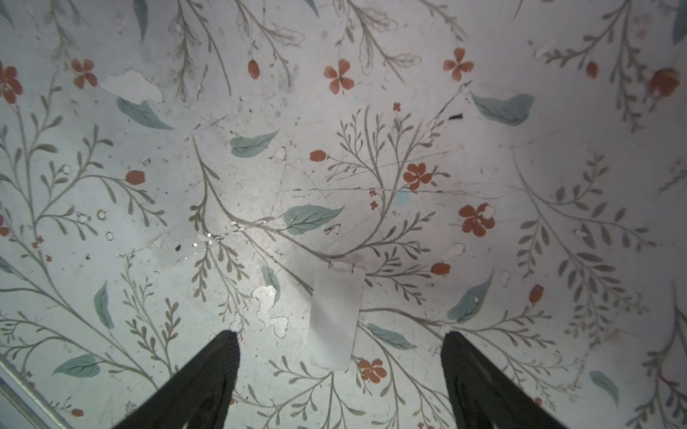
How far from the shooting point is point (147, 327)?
143mm

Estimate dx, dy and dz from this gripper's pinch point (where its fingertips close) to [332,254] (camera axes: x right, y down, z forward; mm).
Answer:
(-4, -27, 33)

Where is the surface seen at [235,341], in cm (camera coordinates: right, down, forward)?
(-4.2, 4.9, 9.4)

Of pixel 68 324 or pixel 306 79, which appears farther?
pixel 68 324

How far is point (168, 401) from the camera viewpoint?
2.38 inches

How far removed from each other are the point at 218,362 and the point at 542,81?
0.17 metres

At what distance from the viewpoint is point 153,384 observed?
0.15 meters

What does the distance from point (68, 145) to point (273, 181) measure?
115 mm

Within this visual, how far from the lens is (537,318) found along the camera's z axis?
0.406 ft

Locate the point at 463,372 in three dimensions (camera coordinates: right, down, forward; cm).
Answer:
(4.1, 5.1, 8.0)

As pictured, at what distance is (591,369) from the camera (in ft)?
0.41

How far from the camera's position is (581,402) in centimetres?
12.8

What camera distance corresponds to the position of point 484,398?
2.71 inches

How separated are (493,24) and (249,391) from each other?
0.22 metres

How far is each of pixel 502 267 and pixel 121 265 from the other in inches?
8.23

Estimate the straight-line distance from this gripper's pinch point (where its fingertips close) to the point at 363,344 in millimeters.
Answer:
46

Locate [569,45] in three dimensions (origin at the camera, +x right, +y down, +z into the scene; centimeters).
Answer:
(10.0, -6.7, 10.5)

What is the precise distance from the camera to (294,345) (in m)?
0.14

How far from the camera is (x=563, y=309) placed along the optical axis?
4.80 inches

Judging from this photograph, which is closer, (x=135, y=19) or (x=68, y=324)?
(x=135, y=19)

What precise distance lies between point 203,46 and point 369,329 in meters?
0.16

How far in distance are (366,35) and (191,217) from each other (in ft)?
0.41

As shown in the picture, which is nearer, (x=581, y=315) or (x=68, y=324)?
(x=581, y=315)

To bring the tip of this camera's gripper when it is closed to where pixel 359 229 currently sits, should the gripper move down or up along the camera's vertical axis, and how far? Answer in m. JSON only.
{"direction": "up", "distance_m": 0.040}

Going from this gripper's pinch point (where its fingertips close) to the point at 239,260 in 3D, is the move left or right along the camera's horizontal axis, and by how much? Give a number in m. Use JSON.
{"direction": "left", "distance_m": 0.055}
